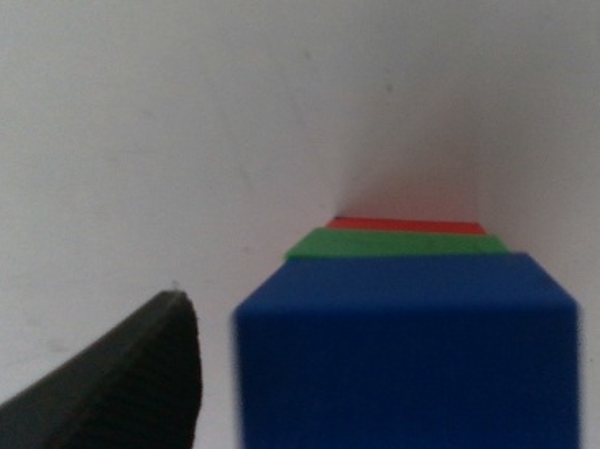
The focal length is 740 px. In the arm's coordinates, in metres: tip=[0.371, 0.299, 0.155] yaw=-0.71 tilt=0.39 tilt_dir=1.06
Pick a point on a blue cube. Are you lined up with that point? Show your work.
Blue cube: pixel (406, 354)
Spot straight below the gripper: (425, 319)
Offset right in the picture ~ -0.004 m
Offset up in the picture ~ -0.006 m
Picture right, in the arm's axes = (cos(yaw), sin(yaw)) = (cos(-0.71), sin(-0.71)) = (0.758, -0.652)
Picture up, in the arm's axes = (-sin(yaw), cos(yaw)) = (0.652, 0.758)
Move = offset right * picture right + offset up * picture up = -0.004 * (0.758, -0.652) + (-0.006) * (0.652, 0.758) = (-0.007, -0.002) m
New position = tip + move = (0.371, 0.299) + (-0.007, -0.002) = (0.364, 0.297) m
Distance to move = sqrt((-0.007)**2 + (-0.002)**2) = 0.007 m
Lined up (within 0.02 m)? 0.007 < 0.02, so yes
